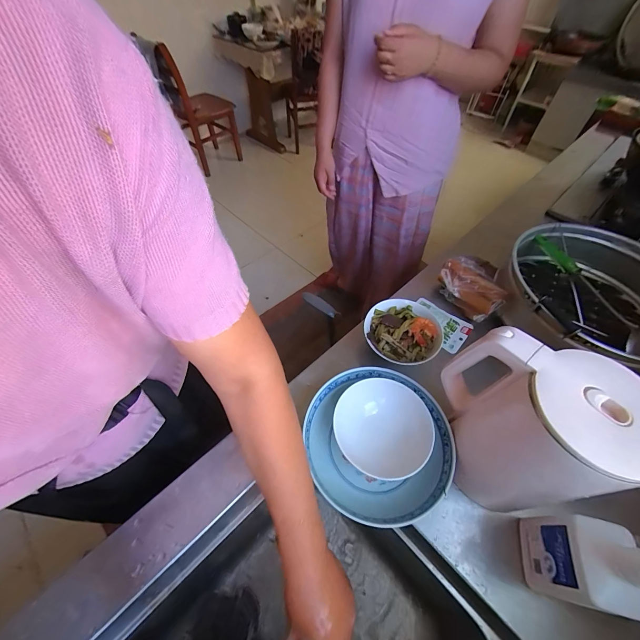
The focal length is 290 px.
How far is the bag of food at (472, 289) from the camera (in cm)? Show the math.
Endpoints: (445, 262), (498, 308)
Physical span: about 15.6 cm
Span in the image = sqrt((498 - 445)^2 + (308 - 262)^2) = 70 px
Distance from the camera = focal length * physical span / span in the image = 290 * 15.6 / 70 = 64.6 cm
